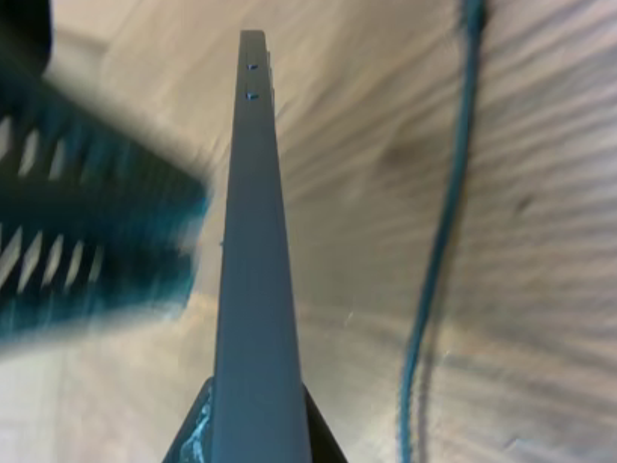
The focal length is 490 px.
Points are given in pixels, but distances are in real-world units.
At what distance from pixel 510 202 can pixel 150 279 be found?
12.7 centimetres

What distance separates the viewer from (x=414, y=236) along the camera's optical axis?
20.4 centimetres

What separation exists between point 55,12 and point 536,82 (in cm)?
75.4

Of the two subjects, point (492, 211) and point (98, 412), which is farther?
point (98, 412)

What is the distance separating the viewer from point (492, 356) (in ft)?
0.56

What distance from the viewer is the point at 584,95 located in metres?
0.16

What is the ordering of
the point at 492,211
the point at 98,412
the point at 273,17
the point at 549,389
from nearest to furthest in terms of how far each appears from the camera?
1. the point at 549,389
2. the point at 492,211
3. the point at 273,17
4. the point at 98,412

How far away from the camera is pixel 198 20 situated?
444 millimetres

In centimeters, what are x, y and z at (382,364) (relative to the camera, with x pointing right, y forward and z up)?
(3.1, 20.9, -5.6)

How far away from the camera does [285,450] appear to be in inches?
2.54

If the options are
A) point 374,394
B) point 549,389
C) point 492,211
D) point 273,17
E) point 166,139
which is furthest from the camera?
point 166,139

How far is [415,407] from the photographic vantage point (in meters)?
0.19

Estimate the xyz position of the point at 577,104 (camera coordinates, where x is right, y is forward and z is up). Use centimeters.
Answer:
(8.3, 15.8, 4.0)

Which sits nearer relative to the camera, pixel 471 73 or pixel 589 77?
pixel 589 77

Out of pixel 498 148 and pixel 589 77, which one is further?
pixel 498 148

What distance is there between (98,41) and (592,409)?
843 mm

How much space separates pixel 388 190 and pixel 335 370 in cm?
8.7

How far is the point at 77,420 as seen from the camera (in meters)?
0.63

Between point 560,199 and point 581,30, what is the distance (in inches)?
2.13

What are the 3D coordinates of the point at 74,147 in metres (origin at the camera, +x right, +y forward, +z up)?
(-0.044, 0.089, 0.016)

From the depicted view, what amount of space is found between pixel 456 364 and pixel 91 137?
0.482ft

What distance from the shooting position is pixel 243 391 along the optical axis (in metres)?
0.07

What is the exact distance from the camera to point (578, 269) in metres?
0.15
